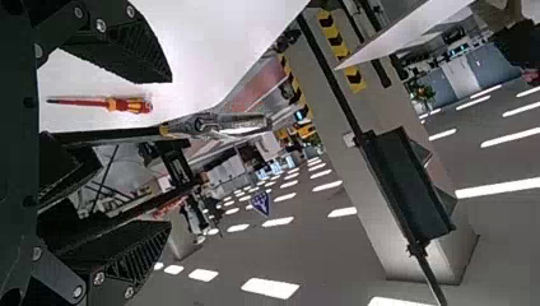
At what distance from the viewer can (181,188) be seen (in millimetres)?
1639

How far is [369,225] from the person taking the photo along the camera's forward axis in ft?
9.20

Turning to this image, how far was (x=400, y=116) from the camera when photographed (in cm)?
268.0

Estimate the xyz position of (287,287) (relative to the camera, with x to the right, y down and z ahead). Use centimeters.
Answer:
(22.8, 181.2, 366.8)

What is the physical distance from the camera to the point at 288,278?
3886 millimetres

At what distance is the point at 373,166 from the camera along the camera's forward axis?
1.71m

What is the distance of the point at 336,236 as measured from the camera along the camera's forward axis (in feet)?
14.83

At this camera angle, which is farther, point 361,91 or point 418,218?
point 361,91

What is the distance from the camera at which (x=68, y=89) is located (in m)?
0.43

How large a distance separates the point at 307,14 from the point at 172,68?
228.4 centimetres

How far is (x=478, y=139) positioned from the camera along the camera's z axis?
6.09 metres

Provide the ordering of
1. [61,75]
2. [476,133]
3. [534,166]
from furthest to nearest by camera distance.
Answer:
[476,133] > [534,166] > [61,75]

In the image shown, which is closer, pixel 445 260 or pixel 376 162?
pixel 376 162

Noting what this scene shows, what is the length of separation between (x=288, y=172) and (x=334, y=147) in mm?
9658

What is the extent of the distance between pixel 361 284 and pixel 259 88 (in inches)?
121.36

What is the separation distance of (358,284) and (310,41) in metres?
2.61

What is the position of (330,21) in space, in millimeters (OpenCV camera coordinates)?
(544, -1179, 2480)
